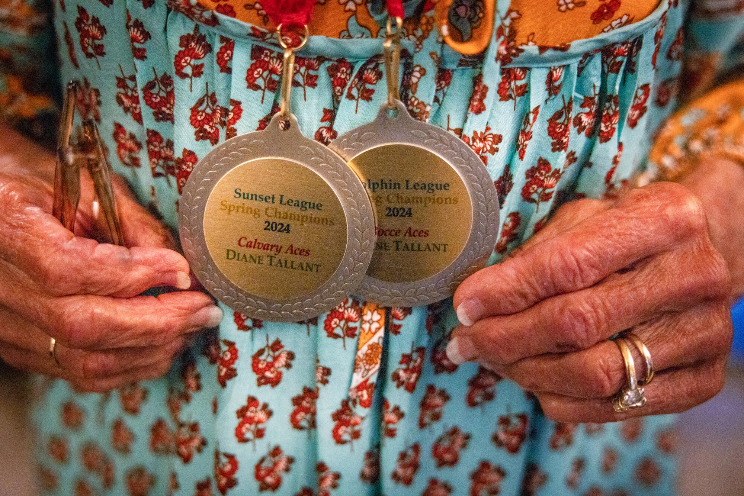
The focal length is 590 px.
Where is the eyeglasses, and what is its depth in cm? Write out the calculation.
Position in the image: (73, 166)
Opposite edges: (67, 84), (108, 241)
Span in pixels = sqrt((108 - 67)^2 + (241 - 84)^2) = 162 px
Actual span ≈ 5.7 cm
Depth = focal length * actual span / span in pixels = 590 * 5.7 / 162 = 20.8 cm
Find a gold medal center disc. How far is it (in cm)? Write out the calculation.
Position in the image: (275, 229)
Opposite edges: (218, 181), (332, 275)
Span in pixels = sqrt((332 - 218)^2 + (275 - 181)^2) = 148 px
Actual span ≈ 5.0 cm
Depth = focal length * actual span / span in pixels = 590 * 5.0 / 148 = 19.9 cm
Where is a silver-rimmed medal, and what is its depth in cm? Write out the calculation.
Position in the image: (277, 220)
Opposite edges: (279, 26), (295, 320)
Span in pixels = sqrt((295 - 279)^2 + (320 - 26)^2) = 294 px
Actual span ≈ 10.1 cm
Depth = focal length * actual span / span in pixels = 590 * 10.1 / 294 = 20.3 cm
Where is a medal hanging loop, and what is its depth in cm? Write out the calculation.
Position in the image: (288, 70)
Opposite edges: (285, 128), (305, 24)
Span in pixels = sqrt((305 - 285)^2 + (128 - 24)^2) = 106 px
Actual span ≈ 3.4 cm
Depth = focal length * actual span / span in pixels = 590 * 3.4 / 106 = 18.9 cm
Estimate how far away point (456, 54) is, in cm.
20.0
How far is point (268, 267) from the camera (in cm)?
20.8
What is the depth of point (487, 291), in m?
0.211
